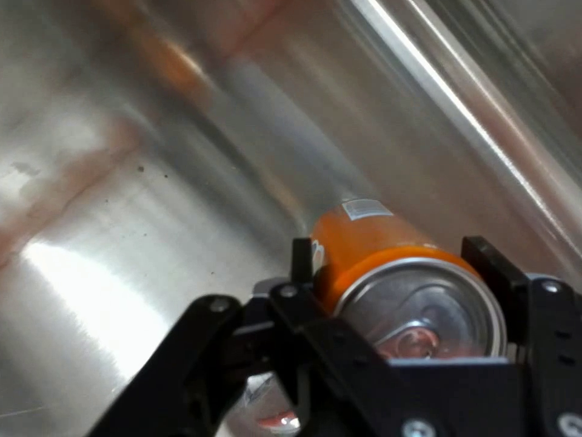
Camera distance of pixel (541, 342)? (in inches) 3.6
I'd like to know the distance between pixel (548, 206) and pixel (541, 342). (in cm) 15.9
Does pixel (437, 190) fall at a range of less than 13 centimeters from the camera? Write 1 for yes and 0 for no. 0
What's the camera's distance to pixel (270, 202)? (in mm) 215
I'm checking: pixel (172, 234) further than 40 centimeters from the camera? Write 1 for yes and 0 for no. 0
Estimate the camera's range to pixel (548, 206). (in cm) 22.5
